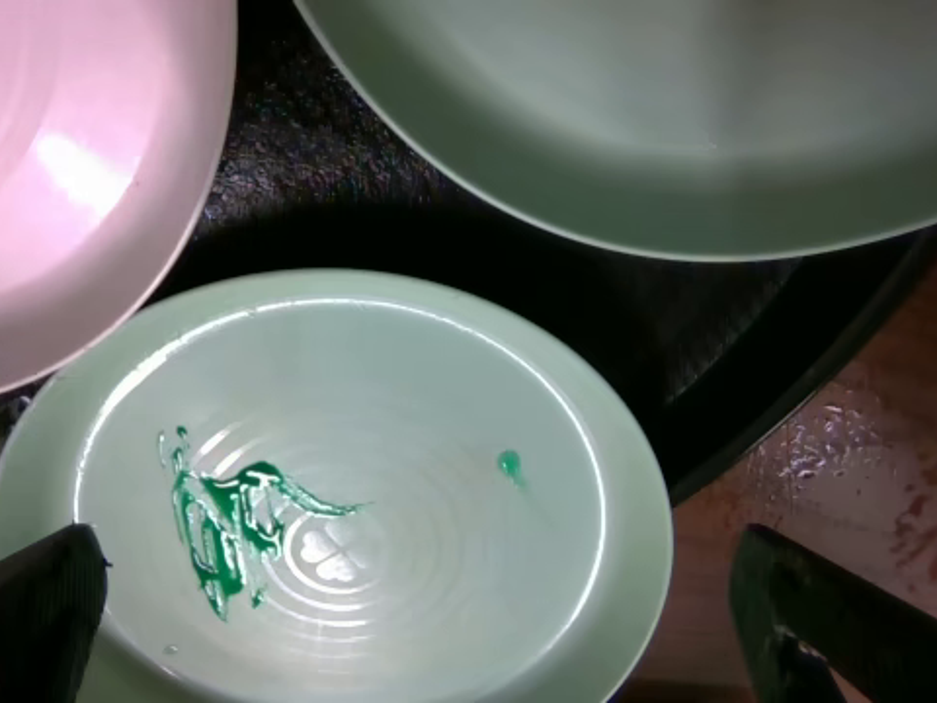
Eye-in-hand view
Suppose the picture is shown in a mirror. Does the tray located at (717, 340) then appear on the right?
no

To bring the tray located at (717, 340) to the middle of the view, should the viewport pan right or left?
right

